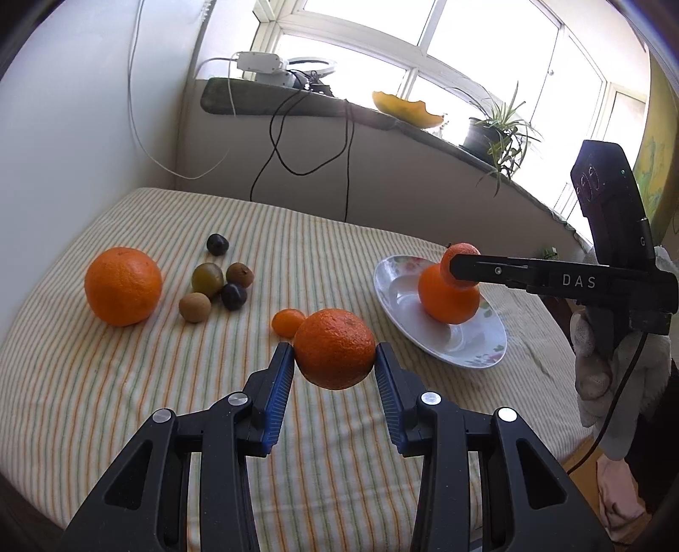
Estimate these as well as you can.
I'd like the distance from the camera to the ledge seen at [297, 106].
43.2cm.
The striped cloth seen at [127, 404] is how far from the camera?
12.0cm.
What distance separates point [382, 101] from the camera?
49.6cm.
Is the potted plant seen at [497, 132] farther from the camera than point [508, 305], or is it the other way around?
The potted plant seen at [497, 132].
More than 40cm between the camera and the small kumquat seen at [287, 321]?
Nope.
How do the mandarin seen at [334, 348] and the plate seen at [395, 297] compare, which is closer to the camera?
The mandarin.
